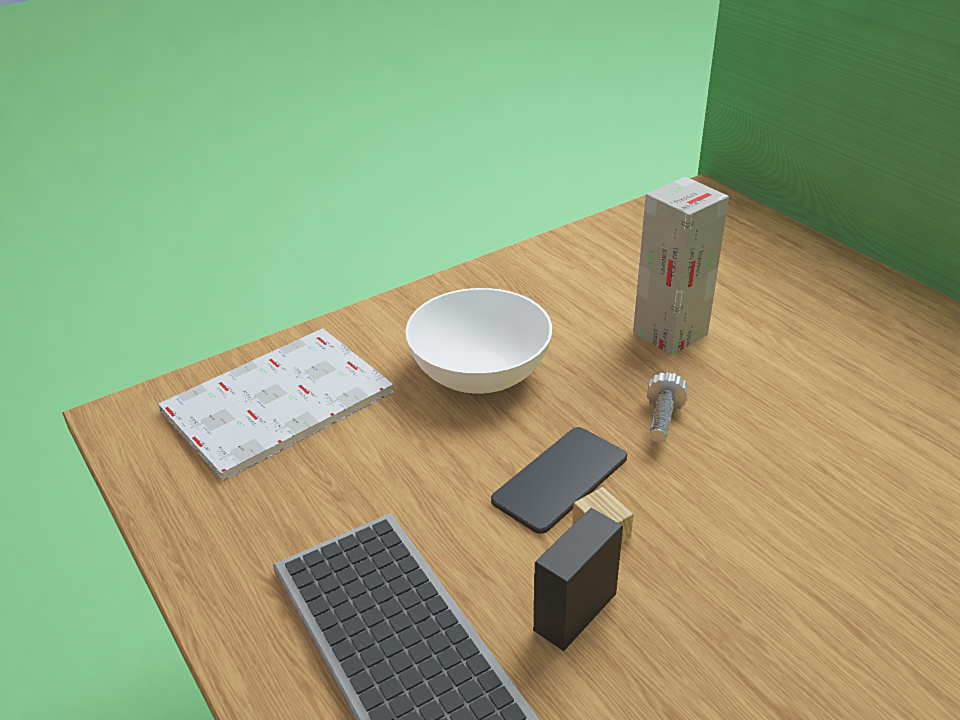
1. How far are the point at (555, 152) and the bowl near (479, 339) from each other (meters)?
~2.03 m
2. How far are the book near (274, 402) and the point at (157, 667) from each other (meters)?
~0.71 m
3. How far are the box near (679, 263) and the phone near (558, 479) from each other (meters)?
~0.31 m
4. How far are the point at (933, 486) and the point at (664, 234) from each other (meters)?
~0.41 m
5. How far are the point at (330, 366) and the point at (501, 703) from each other (meters)?
~0.52 m
6. Estimate depth: the phone near (558, 479). I need it in meters.
~1.02 m
7. What is the depth value of the bowl near (479, 339) (meters)?
~1.22 m
8. When you look at this picture and think about how far things are from the camera, which would you say is nearer, the point at (664, 234) or the point at (157, 667)?
the point at (664, 234)
